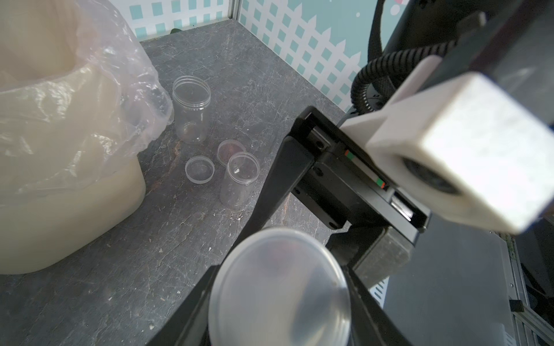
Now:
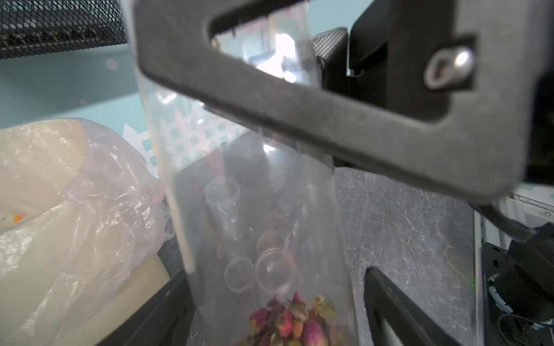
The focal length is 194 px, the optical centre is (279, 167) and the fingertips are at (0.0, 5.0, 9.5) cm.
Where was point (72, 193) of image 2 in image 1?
[95, 59]
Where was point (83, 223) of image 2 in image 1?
[109, 92]
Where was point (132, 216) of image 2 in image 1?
[150, 97]
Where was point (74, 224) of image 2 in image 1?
[97, 90]
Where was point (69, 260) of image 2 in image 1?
[96, 122]
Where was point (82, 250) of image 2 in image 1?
[112, 117]
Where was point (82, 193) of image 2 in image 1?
[105, 61]
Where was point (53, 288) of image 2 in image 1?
[85, 143]
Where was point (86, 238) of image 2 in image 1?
[116, 107]
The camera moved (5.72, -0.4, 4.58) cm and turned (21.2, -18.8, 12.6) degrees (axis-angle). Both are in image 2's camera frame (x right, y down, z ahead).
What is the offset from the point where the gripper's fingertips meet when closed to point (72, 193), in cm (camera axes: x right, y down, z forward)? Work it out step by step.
Match in image 1: (95, 59)
Lens distortion: small
Corrected for the turn = (95, 59) rotated by (-21.2, 18.8, -12.6) degrees = (192, 176)
Parallax in x = 192 - 72 = 120 px
Pixels from centre = 192 - 279 = -87 px
Depth = (focal length · move right - pixels from centre · move ahead) / parallax = (194 · 5.72 - (-87) · 4.58) / 120 = (1109.68 - (-398.46)) / 120 = 1508.14 / 120 = 12.6 cm
Right of the camera = (x - centre x) · depth / focal length = (72 - 279) · 12.6 / 194 = -13.4 cm
Down from the camera = (y - centre y) · depth / focal length = (193 - 167) · 12.6 / 194 = 1.7 cm
Offset = (right, down, depth) - fingertips = (-13.4, 1.7, 12.6) - (0.0, 5.0, 9.5) = (-13.4, -3.3, 3.1) cm
Would the fingertips close on that exact spot? no
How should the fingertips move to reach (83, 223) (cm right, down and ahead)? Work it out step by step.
Match in image 1: (109, 92)
Lens distortion: small
Corrected for the turn = (109, 92) rotated by (-21.2, 18.8, -12.6) degrees = (200, 198)
Parallax in x = 200 - 83 = 117 px
Pixels from centre = 200 - 279 = -79 px
Depth = (focal length · move right - pixels from centre · move ahead) / parallax = (194 · 5.72 - (-79) · 4.58) / 117 = (1109.68 - (-361.82)) / 117 = 1471.5 / 117 = 12.6 cm
Right of the camera ≈ -12.9 cm
Down from the camera ≈ 3.4 cm
Offset = (right, down, depth) - fingertips = (-12.9, 3.4, 12.6) - (0.0, 5.0, 9.5) = (-12.9, -1.6, 3.1) cm
Would the fingertips close on that exact spot? no
